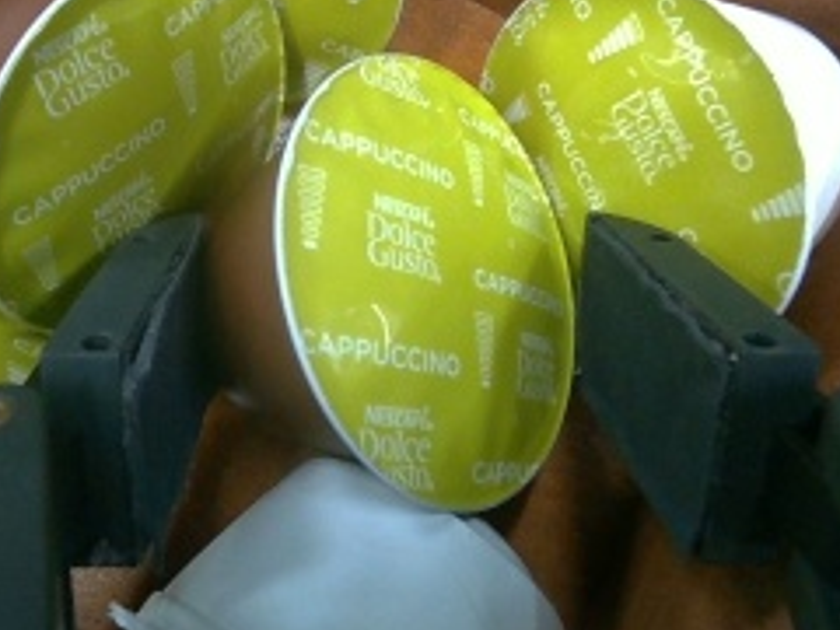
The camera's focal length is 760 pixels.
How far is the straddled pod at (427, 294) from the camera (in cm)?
8.6
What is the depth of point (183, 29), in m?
0.091
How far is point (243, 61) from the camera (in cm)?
10.4
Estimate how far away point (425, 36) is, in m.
0.136
